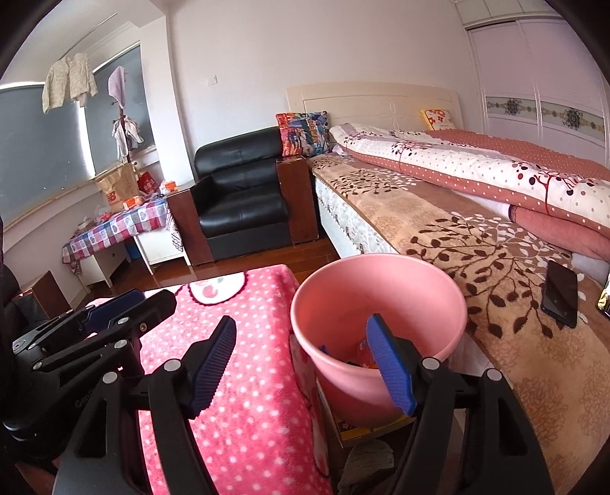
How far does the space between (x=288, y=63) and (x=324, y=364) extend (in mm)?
2185

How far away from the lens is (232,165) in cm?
170.6

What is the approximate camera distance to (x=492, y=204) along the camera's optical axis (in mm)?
431

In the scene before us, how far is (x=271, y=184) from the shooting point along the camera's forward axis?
1626 millimetres

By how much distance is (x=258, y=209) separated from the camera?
1.39 metres

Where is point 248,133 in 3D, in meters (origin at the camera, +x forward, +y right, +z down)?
(1.717, -0.451, -1.039)

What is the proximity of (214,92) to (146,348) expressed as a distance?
208.5 cm

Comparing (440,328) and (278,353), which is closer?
(278,353)

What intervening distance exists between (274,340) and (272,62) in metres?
2.16

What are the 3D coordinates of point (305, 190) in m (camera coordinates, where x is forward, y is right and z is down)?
(1.383, 0.015, -0.412)

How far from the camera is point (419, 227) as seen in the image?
1.529 feet

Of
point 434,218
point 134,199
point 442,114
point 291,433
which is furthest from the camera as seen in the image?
point 442,114

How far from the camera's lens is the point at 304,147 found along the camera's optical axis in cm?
162.3

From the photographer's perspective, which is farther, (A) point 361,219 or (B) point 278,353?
(A) point 361,219

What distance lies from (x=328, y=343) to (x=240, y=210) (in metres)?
1.18

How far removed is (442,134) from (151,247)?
2.38 m

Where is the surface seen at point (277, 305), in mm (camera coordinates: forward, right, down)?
(347, -38, 71)

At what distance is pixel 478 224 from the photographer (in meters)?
0.40

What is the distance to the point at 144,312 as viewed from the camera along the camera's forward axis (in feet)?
0.38

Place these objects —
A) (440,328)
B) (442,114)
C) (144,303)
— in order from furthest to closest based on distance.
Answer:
(442,114) → (440,328) → (144,303)

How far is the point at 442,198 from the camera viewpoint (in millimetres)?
559

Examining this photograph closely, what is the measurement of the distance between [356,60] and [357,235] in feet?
6.07

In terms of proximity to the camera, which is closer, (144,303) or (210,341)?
(210,341)
